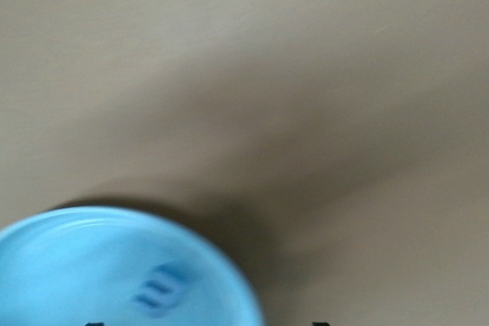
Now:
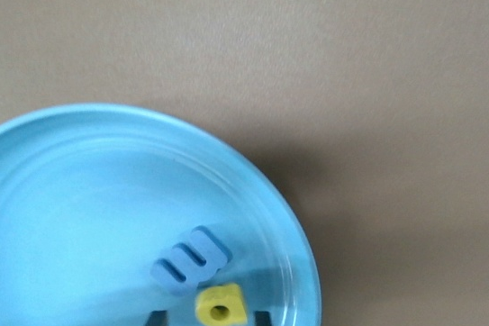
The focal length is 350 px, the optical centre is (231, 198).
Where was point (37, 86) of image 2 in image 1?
[17, 192]
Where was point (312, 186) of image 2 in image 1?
[241, 219]
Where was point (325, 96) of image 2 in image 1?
[232, 154]
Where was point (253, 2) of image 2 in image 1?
[158, 99]
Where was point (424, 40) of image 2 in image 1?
[297, 97]
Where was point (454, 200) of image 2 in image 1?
[352, 206]
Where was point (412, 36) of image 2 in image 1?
[286, 96]
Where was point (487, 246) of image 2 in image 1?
[386, 232]
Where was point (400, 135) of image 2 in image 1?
[297, 169]
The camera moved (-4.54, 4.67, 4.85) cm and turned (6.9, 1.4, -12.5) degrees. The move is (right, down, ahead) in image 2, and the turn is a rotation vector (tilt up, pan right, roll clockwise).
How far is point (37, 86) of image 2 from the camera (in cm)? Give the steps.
Same point in image 1: (17, 192)
Lens distortion: small
Without the rotation = (17, 192) rotated by (-6.9, -1.4, 12.5) degrees = (8, 186)
Disparity in y = 186 − 86 = 100 px
Pixels from centre = 186 − 198 = -12 px
Depth = (focal length × move down − pixels from centre × move ahead) ÷ disparity = (350 × 4.67 − (-12) × 4.85) ÷ 100 = (1634.5 − (-58.2)) ÷ 100 = 1692.7 ÷ 100 = 16.9 cm
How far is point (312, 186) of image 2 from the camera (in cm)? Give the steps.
Same point in image 1: (241, 219)
Lens distortion: small
Without the rotation = (241, 219) rotated by (-6.9, -1.4, 12.5) degrees = (223, 262)
Disparity in x = 223 − 312 = -89 px
Pixels from centre = 223 − 231 = -8 px
Depth = (focal length × move right − pixels from centre × move ahead) ÷ disparity = (350 × (-4.54) − (-8) × 4.85) ÷ (-89) = (-1589 − (-38.8)) ÷ (-89) = -1550.2 ÷ (-89) = 17.4 cm
